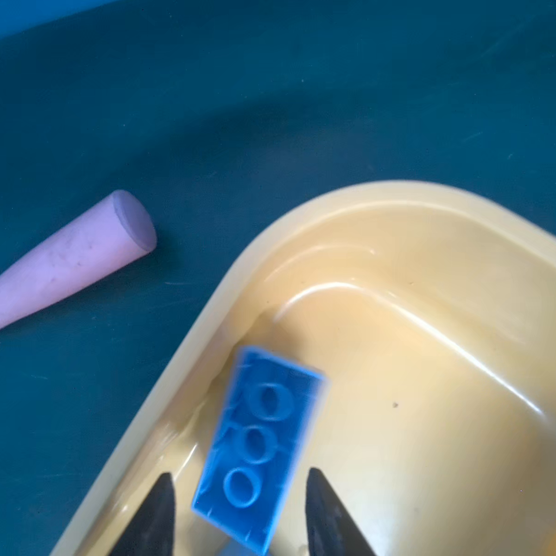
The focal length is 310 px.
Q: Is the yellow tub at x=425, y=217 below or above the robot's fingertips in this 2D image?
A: In the 2D image, the yellow tub at x=425, y=217 is above the robot's fingertips.
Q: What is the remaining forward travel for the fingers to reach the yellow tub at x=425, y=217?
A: That'd be 2.4 cm.
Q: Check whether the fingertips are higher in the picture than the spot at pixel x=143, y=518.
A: Yes.
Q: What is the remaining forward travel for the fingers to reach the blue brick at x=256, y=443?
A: That'd be 1.8 cm.
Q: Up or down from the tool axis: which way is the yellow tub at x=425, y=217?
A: You'd move up.
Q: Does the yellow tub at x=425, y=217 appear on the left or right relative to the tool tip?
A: The yellow tub at x=425, y=217? right.
